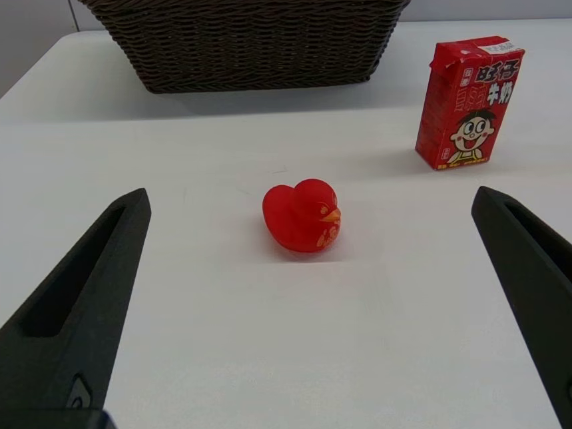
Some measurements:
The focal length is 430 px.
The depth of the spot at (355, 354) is 20.9 cm.
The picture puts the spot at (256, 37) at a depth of 37.7 cm.
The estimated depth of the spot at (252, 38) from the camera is 37.7 cm.
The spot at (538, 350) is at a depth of 9.0 cm.
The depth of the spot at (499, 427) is 18.1 cm.
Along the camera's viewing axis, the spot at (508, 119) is 38.2 cm out.
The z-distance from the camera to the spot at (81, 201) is 30.3 cm.
